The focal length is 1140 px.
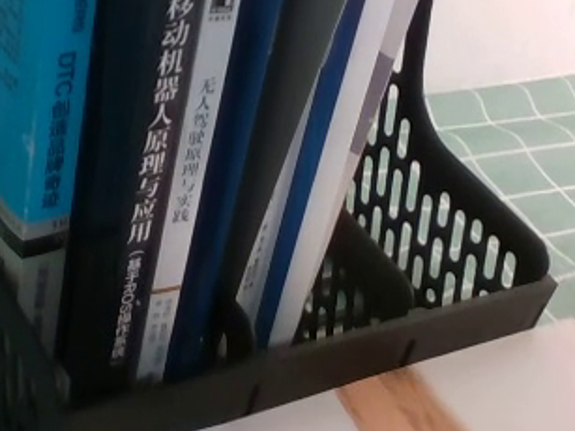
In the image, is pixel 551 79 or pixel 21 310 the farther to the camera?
pixel 551 79

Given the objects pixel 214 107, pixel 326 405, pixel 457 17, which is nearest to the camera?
pixel 214 107

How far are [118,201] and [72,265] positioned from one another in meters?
0.05

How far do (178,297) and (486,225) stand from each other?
199 millimetres

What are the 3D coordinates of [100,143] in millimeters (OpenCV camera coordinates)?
(-62, -24, 381)

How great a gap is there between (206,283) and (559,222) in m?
0.39

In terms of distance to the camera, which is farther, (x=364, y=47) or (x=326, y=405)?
(x=326, y=405)

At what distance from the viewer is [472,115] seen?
2.745ft

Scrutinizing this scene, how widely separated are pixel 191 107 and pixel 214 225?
0.06m

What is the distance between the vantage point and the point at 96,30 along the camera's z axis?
14.31 inches

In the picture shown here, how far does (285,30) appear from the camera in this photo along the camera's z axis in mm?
363

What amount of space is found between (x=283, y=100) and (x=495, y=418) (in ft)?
0.64

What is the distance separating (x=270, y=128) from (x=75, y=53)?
0.07 metres

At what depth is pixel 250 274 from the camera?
443 mm

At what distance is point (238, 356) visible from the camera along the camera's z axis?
442 millimetres

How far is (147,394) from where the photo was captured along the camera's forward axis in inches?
16.05

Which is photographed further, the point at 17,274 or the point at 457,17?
the point at 457,17

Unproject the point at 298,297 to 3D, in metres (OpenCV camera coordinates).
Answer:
(0.005, 0.034, 0.467)

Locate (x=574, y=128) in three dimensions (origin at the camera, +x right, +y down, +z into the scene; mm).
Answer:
(214, -65, 862)

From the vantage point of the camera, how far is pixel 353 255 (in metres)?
0.55

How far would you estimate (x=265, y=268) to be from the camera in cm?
45.2

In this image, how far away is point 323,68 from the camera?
38.1 centimetres

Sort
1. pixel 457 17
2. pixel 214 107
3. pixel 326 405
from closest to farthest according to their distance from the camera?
pixel 214 107 < pixel 326 405 < pixel 457 17
